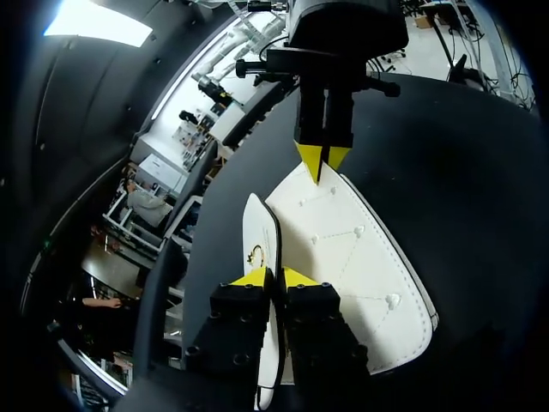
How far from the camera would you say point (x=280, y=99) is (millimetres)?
~1307 mm

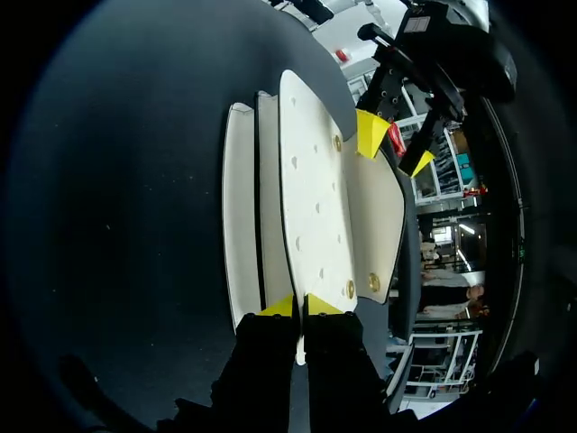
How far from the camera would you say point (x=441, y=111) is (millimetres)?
~121 mm

